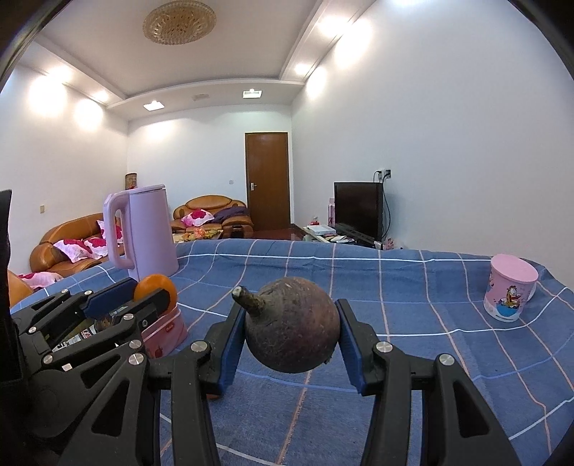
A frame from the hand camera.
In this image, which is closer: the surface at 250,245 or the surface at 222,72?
the surface at 250,245
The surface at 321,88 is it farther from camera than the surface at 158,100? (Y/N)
N
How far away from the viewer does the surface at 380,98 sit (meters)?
1.39 m
